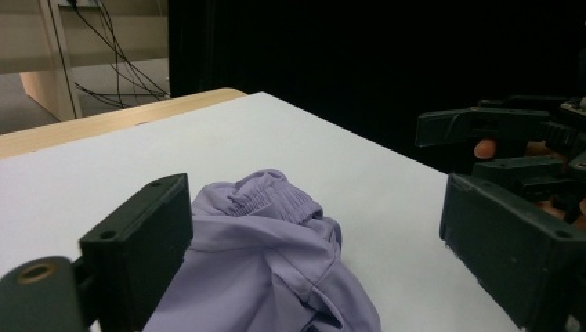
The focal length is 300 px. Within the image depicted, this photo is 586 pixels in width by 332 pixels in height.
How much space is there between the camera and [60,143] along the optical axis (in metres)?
0.406

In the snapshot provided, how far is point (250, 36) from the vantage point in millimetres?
1283

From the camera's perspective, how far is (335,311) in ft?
0.550

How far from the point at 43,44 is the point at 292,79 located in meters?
1.145

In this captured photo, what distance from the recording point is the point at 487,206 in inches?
2.69

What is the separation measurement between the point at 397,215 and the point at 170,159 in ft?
0.976

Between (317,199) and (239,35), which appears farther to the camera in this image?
(239,35)

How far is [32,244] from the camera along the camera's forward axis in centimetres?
25.1

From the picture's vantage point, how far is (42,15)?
4.214ft

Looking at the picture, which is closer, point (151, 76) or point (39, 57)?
point (39, 57)

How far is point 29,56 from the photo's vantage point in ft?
4.348

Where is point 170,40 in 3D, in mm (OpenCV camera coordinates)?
(-545, -558, 1328)

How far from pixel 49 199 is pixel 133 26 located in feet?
5.262

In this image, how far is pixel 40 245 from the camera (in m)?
0.251

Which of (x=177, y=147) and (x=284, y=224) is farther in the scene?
(x=177, y=147)

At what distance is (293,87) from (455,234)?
116.4 cm

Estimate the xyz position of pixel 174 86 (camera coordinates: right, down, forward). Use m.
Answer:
(-0.575, -0.387, 1.452)

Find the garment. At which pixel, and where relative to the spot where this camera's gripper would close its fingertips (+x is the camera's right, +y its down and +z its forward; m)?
[268,264], offset (-0.025, 0.055, 0.077)
